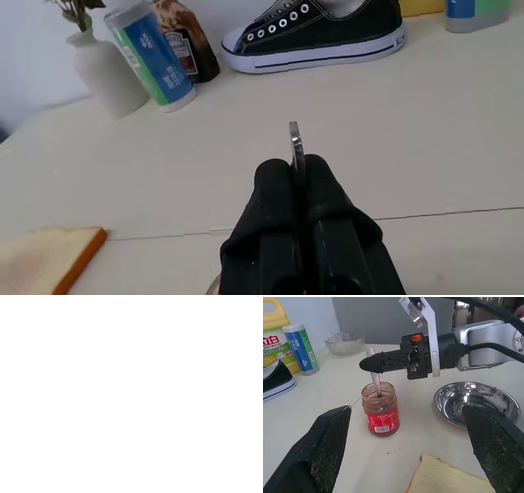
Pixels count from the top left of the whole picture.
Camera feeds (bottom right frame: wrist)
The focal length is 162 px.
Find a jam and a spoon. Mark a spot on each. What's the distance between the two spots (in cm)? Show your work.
Jam: pixel (381, 408), depth: about 23.7 cm
Spoon: pixel (376, 380), depth: about 23.5 cm
Difference in the image plane: about 4.0 cm
Depth difference = 23.7 - 23.5 = 0.2 cm
Straight-line distance = sqrt(difference in the image plane^2 + depth difference^2) = sqrt(4.0^2 + 0.2^2) = 4.0 cm
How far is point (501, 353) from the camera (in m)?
0.177
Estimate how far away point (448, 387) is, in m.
0.326
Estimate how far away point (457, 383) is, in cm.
32.8
